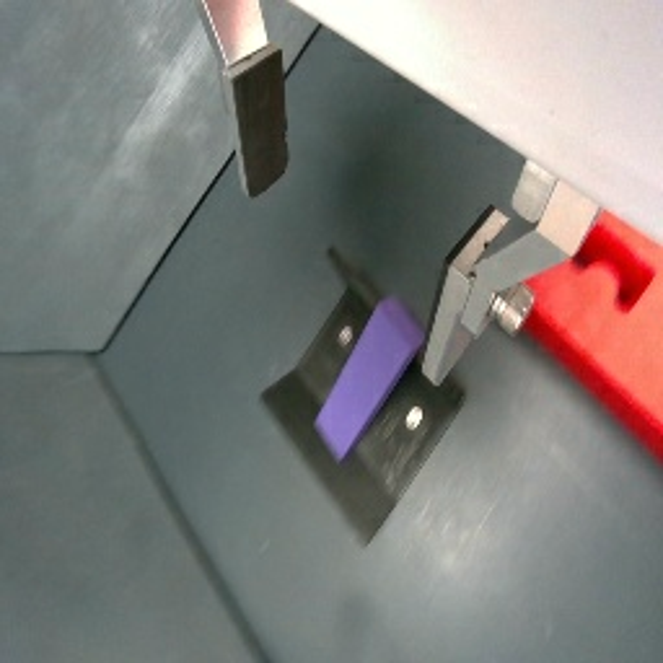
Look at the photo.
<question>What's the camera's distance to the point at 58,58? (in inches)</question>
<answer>About 14.0 in from the camera.</answer>
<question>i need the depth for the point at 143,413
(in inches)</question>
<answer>Close to 15.9 in.</answer>
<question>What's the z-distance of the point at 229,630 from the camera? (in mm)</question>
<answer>Around 328 mm.</answer>
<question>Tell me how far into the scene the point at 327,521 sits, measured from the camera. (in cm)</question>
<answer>Estimated at 33.4 cm.</answer>
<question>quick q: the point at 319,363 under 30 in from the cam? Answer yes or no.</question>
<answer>yes</answer>
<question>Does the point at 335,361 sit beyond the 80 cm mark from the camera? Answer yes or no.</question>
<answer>no</answer>
